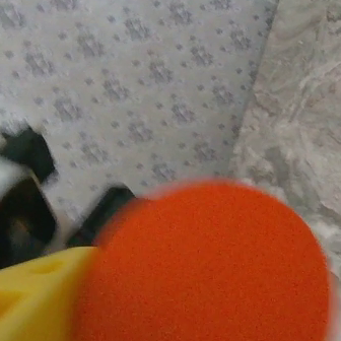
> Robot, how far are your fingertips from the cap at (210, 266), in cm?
Close to 1.3 centimetres.
